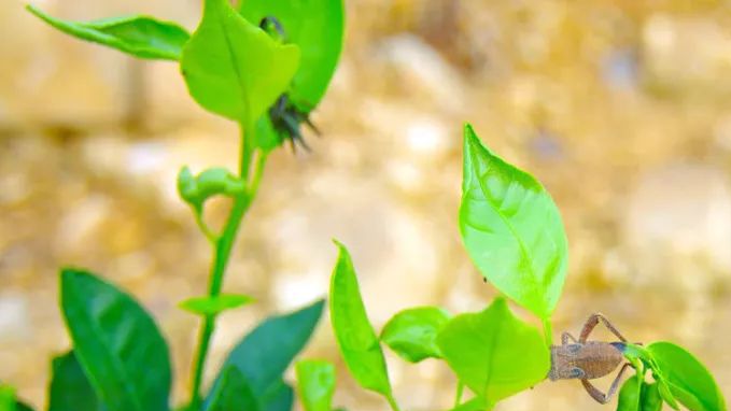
The distance between the camera and pixel <69, 400> comes out to 600 millimeters.
The z-distance from the camera to the brown insect seen at <590, 358> is 405 millimeters.
Judging by eye, pixel <261, 74> is 422 millimeters from the camera.
From the lens, pixel <409, 342> is about 409 millimeters away.
Judging by eye, pixel <476, 367> is 381 millimeters from the camera.
Measured point to point, pixel <261, 74> and the brown insect seen at <590, 358> are 116 millimeters apart.
